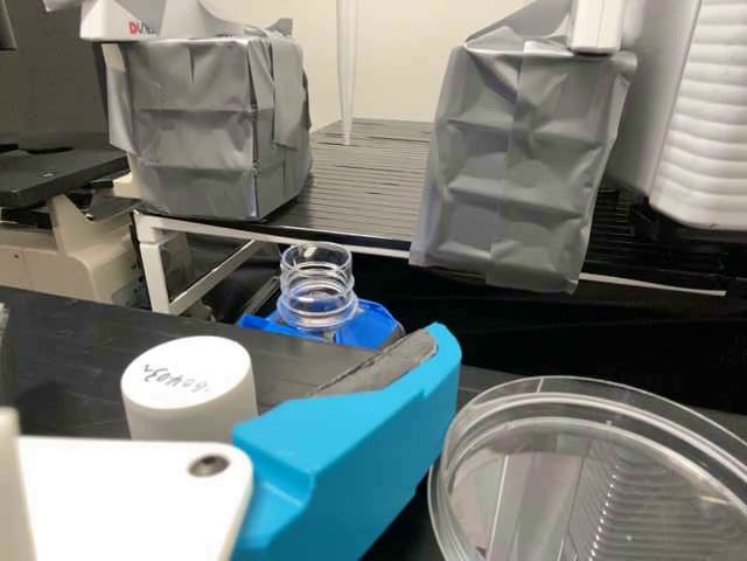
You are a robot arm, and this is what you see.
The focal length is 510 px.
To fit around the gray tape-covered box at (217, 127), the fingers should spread 14.0 centimeters.
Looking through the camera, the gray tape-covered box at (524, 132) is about 25.6 centimeters away.
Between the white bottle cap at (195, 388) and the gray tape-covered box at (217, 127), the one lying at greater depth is the gray tape-covered box.
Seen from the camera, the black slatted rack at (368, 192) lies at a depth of 43.0 centimeters.
